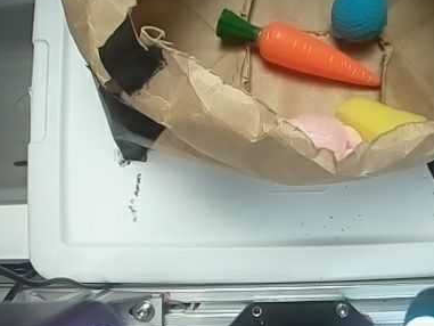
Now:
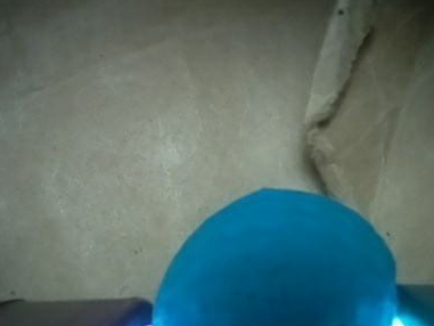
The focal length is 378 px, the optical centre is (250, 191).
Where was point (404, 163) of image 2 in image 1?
[401, 4]
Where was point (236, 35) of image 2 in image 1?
out of view
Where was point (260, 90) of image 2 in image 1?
out of view
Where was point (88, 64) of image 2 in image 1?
out of view
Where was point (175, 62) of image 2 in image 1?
out of view
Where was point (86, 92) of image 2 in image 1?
out of view
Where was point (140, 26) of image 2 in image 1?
out of view
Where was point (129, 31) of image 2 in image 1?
out of view
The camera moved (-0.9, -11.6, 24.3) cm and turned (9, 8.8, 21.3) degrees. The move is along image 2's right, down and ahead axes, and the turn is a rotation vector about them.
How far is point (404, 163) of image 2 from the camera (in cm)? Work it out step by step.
Match in image 1: (401, 4)
Lens distortion: too large to triangulate
Estimated depth ≈ 6.9 cm
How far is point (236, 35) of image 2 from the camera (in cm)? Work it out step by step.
Match in image 1: out of view, so can't triangulate
Estimated depth ≈ 7.4 cm
